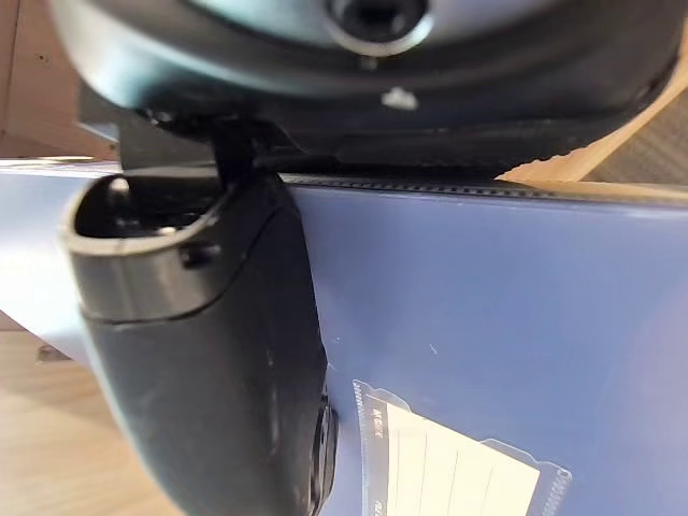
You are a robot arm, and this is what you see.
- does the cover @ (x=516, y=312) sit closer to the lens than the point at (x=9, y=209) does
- Yes
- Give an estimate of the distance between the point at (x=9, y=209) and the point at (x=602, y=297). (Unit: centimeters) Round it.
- The distance is about 23 cm.
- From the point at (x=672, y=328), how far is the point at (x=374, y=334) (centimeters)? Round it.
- I'd say 6 cm.
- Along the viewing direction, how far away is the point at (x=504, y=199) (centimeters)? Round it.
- It's roughly 6 cm from the lens.
